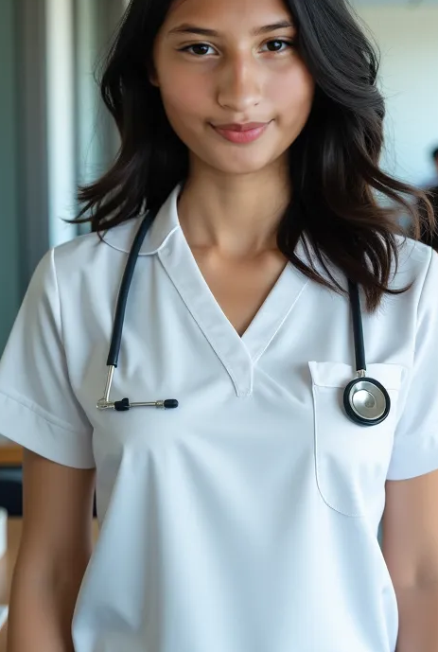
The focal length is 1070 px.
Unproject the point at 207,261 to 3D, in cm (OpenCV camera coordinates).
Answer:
(-1, -7, 112)

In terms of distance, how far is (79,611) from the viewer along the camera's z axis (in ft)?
3.37

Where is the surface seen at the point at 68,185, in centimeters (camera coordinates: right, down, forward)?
(-78, -74, 561)

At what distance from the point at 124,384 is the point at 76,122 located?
497cm

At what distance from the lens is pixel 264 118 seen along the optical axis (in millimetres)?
1035

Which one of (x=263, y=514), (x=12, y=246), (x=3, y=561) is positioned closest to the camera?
(x=263, y=514)

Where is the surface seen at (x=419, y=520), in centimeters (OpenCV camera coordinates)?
(20, 19, 104)

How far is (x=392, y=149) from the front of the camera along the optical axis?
4.32ft

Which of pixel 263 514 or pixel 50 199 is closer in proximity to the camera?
pixel 263 514

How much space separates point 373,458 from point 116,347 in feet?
0.87

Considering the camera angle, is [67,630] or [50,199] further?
[50,199]

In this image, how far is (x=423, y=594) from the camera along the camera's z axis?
1.04 meters

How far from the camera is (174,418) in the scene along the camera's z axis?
980 millimetres

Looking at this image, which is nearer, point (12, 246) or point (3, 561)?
point (3, 561)

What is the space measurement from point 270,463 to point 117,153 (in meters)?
0.46

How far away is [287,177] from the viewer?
1164 millimetres

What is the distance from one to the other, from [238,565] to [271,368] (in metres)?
0.18

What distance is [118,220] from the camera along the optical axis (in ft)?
3.86

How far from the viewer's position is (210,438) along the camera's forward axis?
97cm

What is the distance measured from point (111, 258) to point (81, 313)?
0.08 metres

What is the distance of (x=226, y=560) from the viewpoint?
0.97m

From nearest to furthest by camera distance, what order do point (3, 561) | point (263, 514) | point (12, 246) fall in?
point (263, 514) → point (3, 561) → point (12, 246)

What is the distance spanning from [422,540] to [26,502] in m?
0.40
